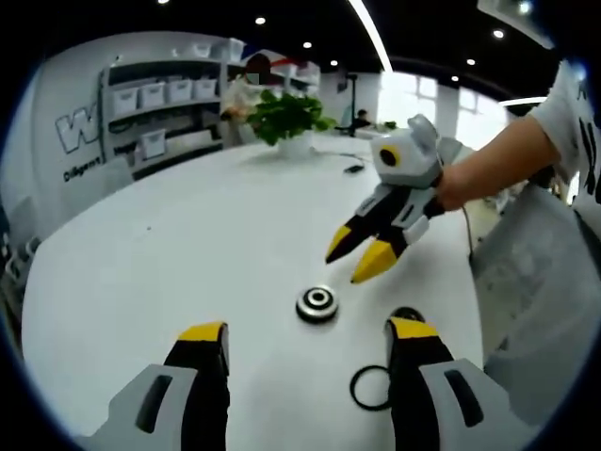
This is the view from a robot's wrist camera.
From the camera, how far is the point at 250,374 (millimeters)?
135 mm
Is the point at 289,290 out past 400 mm from the camera? Answer yes or no.
No
How far do you reckon the point at 406,226 is from the point at 273,67 (millimeters)?
3876 mm
Could you work out the distance between the point at 289,290 and the point at 250,374 (millimeters)?
109 mm
how far away is the point at 406,226 from the camera in this shot
(in millimeters)
177 mm
How far back from the lens is the point at 190,217 (millimeters)?
378 mm
